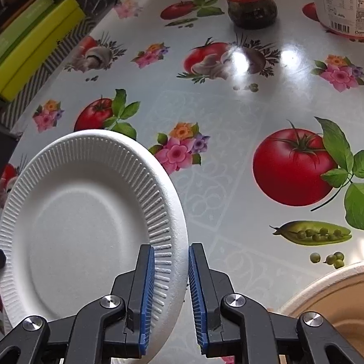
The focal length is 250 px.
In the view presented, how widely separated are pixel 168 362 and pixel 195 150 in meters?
0.178

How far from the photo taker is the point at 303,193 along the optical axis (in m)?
0.173

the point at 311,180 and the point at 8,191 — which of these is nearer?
the point at 311,180

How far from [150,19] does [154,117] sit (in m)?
0.254

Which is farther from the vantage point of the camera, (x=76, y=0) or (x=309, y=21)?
(x=76, y=0)

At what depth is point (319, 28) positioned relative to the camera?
23.9 centimetres

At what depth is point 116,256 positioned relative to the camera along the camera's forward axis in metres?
0.141

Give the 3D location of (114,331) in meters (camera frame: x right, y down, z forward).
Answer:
(-0.021, 0.047, 0.068)

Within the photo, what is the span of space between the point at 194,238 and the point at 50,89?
13.28 inches

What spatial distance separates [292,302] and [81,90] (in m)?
0.385

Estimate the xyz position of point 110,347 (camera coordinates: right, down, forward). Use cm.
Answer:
(-2.1, 5.1, 6.4)

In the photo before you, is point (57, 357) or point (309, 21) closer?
point (57, 357)

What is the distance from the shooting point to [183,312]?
0.551 ft

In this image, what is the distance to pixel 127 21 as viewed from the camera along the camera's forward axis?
39.2 centimetres

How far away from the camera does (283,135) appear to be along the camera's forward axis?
0.653 feet

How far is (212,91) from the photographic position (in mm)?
250

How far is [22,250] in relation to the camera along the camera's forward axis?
16.8 cm
